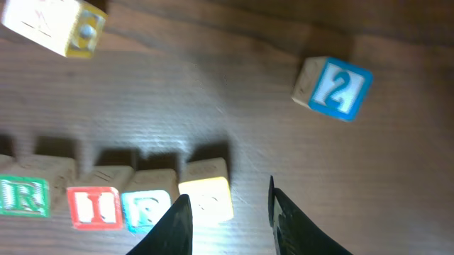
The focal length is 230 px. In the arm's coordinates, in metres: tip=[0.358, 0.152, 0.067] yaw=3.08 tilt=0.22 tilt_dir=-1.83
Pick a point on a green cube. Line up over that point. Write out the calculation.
Green cube: at (24, 190)
Going straight down, the gripper lands at: (220, 152)
Offset right in the image: about -0.118 m
Offset up in the image: about -0.012 m
Image right, in the arm's axes = (cos(yaw), sin(yaw)) = (cos(3.08), sin(3.08)) = (-0.998, 0.062)
Image up, in the arm's axes = (-sin(yaw), cos(yaw)) = (-0.062, -0.998)
Move = offset right * image right + offset up * image up = -0.118 * (-0.998, 0.062) + (-0.012) * (-0.062, -0.998) = (0.119, 0.005) m
New position = tip + move = (0.358, 0.152) + (0.119, 0.005) = (0.477, 0.157) m
Distance to move = sqrt(0.119^2 + 0.005^2) = 0.119 m
Lined up before the move (within 0.02 m)? 0.119 >= 0.02, so no
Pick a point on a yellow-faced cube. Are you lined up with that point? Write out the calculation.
Yellow-faced cube: at (203, 183)
Going straight down, the gripper lands at: (220, 152)
Offset right in the image: about -0.011 m
Offset up in the image: about -0.010 m
Image right, in the arm's axes = (cos(yaw), sin(yaw)) = (cos(3.08), sin(3.08)) = (-0.998, 0.062)
Image up, in the arm's axes = (-sin(yaw), cos(yaw)) = (-0.062, -0.998)
Move = offset right * image right + offset up * image up = -0.011 * (-0.998, 0.062) + (-0.010) * (-0.062, -0.998) = (0.012, 0.009) m
New position = tip + move = (0.358, 0.152) + (0.012, 0.009) = (0.370, 0.161) m
Distance to move = sqrt(0.012^2 + 0.009^2) = 0.015 m
Lined up (within 0.02 m)? 0.015 < 0.02, so yes
